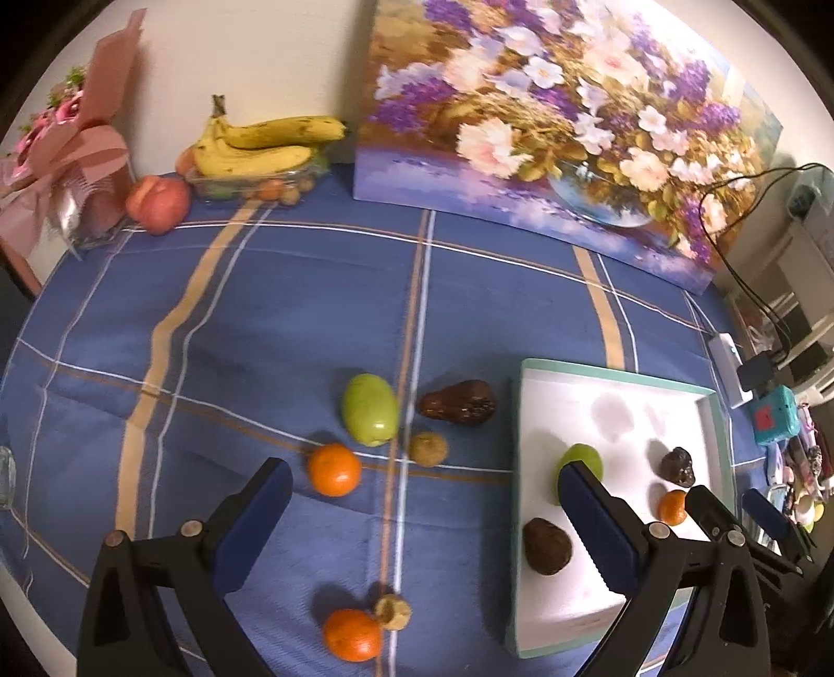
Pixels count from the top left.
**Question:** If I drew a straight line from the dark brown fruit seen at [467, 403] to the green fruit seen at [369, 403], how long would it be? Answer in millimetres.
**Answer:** approx. 69 mm

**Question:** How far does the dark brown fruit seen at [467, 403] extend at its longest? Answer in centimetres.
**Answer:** approx. 5.4 cm

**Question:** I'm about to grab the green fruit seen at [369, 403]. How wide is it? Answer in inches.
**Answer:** approx. 1.5 in

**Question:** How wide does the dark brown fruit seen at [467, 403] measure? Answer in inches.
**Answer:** approx. 1.1 in

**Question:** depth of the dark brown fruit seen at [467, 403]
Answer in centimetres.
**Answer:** approx. 22.3 cm

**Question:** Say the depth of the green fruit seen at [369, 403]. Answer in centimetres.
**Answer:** approx. 20.4 cm

